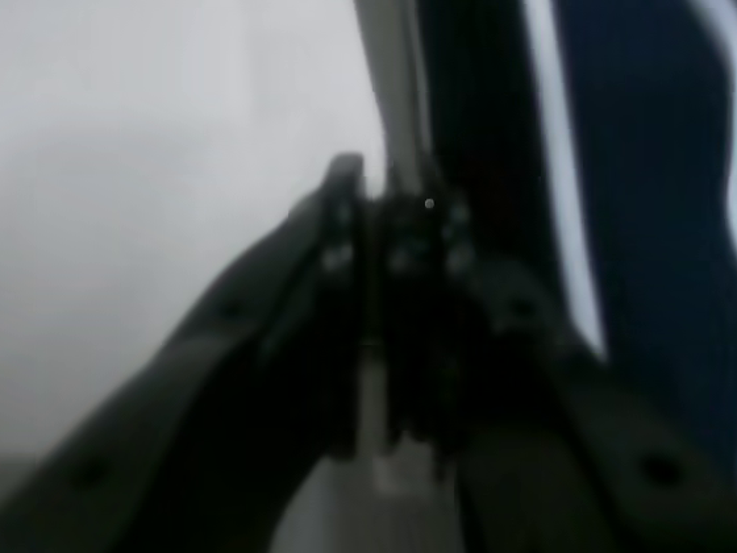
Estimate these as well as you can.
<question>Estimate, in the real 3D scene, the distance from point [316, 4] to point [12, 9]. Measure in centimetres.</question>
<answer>4.7cm.</answer>
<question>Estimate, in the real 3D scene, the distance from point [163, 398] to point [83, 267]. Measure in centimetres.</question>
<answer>5.0cm.</answer>
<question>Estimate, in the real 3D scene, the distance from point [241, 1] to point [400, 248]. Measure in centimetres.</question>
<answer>5.0cm.</answer>
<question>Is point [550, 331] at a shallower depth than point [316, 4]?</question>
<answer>Yes.</answer>
